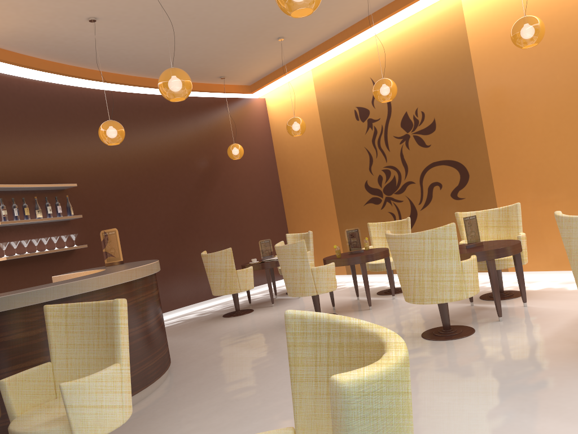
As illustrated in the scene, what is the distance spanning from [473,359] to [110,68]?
257 inches

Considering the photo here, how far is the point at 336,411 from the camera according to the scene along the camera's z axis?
2.71ft

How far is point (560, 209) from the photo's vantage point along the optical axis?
5972 mm

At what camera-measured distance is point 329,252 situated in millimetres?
9360

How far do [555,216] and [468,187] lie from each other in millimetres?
3493

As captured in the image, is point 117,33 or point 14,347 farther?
point 117,33

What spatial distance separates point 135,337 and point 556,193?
4997mm

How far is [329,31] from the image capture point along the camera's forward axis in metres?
7.66

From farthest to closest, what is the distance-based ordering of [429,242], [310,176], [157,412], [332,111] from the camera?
[310,176]
[332,111]
[429,242]
[157,412]

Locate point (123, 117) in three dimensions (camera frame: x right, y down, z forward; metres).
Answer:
(-2.70, -1.62, 8.16)

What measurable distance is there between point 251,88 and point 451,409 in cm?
798

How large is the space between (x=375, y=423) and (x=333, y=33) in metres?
7.63

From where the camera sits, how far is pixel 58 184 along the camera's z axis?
6769mm

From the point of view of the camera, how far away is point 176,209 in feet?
28.6

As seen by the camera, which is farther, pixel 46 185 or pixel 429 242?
pixel 46 185

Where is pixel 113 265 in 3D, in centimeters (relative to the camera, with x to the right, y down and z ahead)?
(-199, 55, 567)

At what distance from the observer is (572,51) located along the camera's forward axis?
564 cm

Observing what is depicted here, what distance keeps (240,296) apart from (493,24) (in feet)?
19.9

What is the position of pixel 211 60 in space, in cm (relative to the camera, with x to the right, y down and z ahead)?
(-124, -251, 807)

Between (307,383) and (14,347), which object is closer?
(307,383)

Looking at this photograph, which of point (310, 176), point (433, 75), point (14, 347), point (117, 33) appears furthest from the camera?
point (310, 176)

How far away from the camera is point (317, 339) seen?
1.44 metres

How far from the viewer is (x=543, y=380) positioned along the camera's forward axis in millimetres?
3178
